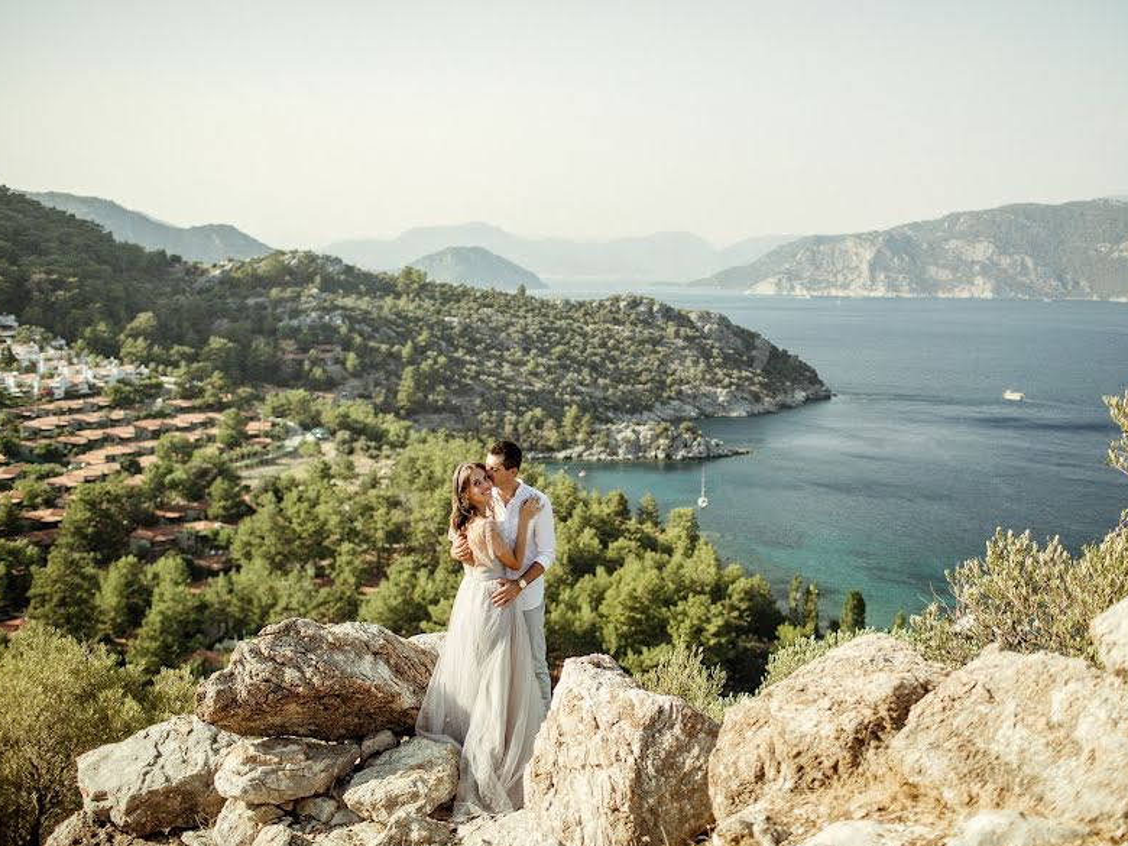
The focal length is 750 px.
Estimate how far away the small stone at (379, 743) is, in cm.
663.3
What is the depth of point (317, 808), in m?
6.051
